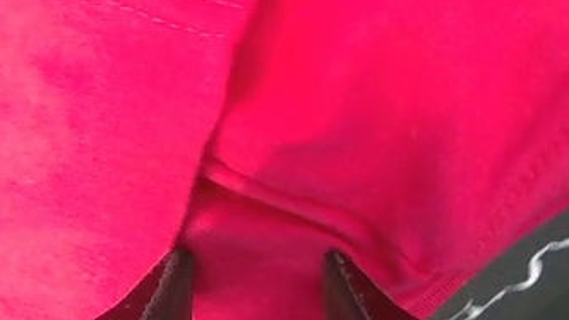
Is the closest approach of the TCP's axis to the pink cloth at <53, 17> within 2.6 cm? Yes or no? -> No.
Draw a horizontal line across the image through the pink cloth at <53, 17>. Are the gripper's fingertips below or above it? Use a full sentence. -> In the image, the gripper's fingertips are below the pink cloth at <53, 17>.
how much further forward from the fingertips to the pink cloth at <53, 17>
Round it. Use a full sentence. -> Moving straight along its axis, the tool tip reaches the level of the pink cloth at <53, 17> after 1 in.
